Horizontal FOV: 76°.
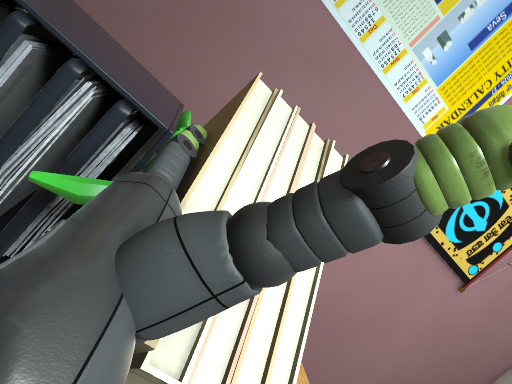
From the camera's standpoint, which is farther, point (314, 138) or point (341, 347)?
point (341, 347)

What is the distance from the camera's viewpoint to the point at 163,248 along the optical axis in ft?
0.270

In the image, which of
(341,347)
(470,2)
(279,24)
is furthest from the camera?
(341,347)

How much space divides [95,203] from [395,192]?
0.304 ft

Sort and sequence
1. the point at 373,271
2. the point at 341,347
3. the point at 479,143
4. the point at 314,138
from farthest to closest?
the point at 341,347, the point at 373,271, the point at 314,138, the point at 479,143

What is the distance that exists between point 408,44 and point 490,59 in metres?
0.245

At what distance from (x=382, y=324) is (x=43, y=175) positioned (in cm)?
113.8

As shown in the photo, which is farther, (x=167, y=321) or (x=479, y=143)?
(x=167, y=321)

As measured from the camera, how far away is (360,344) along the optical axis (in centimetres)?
113.7

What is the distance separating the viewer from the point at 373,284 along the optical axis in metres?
1.056

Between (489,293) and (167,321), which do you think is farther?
(489,293)

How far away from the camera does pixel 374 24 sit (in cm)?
78.4

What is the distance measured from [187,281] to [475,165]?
0.216 ft

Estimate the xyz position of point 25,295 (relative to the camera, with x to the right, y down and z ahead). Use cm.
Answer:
(-4.8, 2.1, 6.8)

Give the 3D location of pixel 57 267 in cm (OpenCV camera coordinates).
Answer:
(-4.6, 1.8, 7.7)

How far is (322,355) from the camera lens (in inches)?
44.26

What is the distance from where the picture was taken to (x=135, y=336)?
87 millimetres

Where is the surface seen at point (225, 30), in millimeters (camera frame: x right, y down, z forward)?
(-69, -363, 736)

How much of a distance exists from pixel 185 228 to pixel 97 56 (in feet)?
1.115

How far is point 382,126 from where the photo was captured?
0.878 m

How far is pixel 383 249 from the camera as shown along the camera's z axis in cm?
101.6

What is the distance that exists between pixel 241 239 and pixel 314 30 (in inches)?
31.65

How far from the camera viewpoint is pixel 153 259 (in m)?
0.082
